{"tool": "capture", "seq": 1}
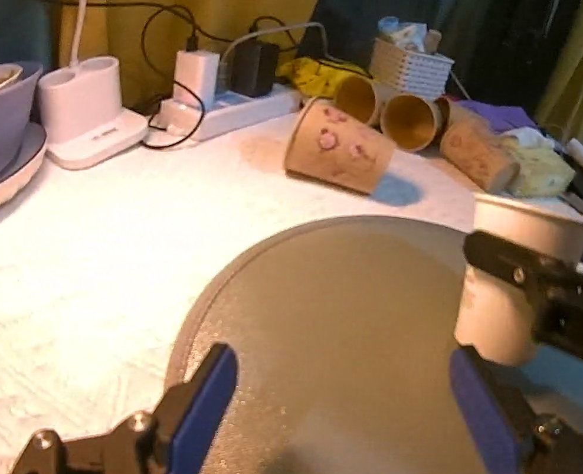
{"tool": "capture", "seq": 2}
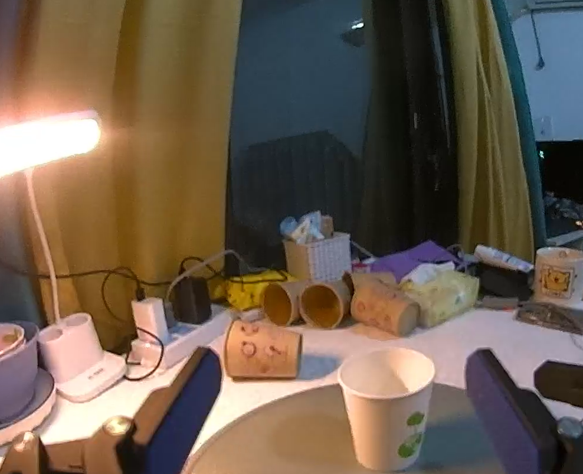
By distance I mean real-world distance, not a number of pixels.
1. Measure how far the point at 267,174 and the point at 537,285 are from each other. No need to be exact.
About 624 millimetres.
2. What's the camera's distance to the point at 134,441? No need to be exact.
About 73 millimetres.
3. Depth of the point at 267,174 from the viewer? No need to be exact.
About 845 millimetres.
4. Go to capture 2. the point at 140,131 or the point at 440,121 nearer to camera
The point at 140,131.
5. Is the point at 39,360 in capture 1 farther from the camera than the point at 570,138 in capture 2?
No.
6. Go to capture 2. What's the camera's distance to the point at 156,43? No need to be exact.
About 448 millimetres.
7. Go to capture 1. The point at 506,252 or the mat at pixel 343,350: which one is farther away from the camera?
The mat at pixel 343,350.
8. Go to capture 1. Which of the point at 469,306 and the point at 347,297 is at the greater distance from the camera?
The point at 347,297.
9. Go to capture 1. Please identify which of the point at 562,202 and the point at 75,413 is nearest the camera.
The point at 75,413.
